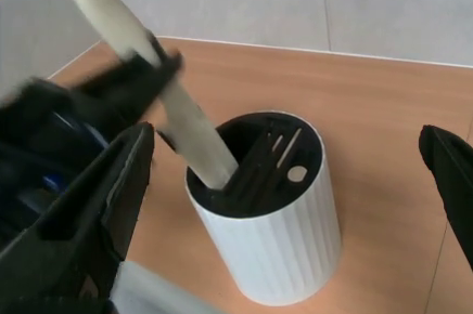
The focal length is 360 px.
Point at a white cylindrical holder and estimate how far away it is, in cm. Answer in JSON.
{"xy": [268, 218], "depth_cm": 32.7}
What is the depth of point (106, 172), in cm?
9.7
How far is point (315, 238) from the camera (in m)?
0.38
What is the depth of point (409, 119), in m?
0.66
